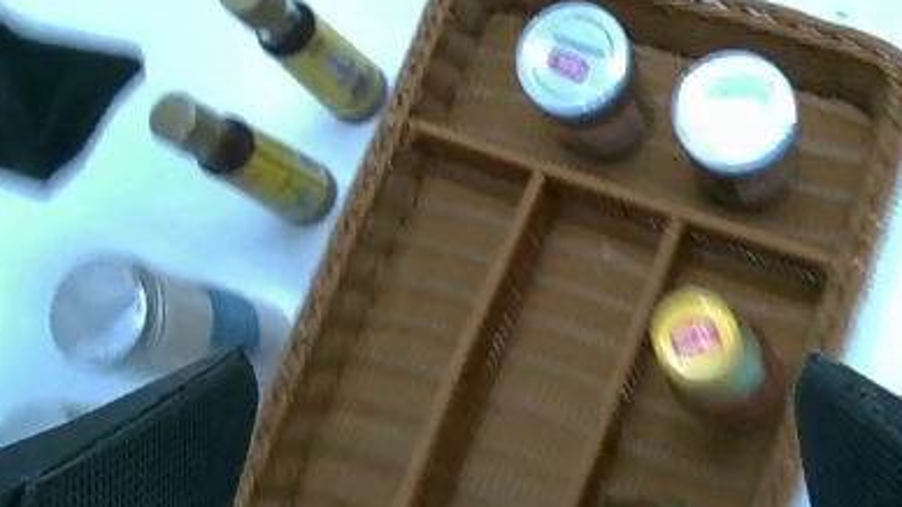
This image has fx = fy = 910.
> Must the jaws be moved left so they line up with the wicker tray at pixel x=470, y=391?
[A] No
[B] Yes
[B] Yes
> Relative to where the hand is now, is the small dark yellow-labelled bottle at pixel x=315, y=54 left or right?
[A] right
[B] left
[B] left
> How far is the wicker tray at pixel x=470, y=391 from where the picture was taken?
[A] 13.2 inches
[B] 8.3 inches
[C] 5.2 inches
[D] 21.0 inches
[D] 21.0 inches
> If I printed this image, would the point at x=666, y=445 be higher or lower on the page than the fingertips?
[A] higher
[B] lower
[B] lower
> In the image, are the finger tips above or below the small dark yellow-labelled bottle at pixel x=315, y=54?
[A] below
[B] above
[A] below
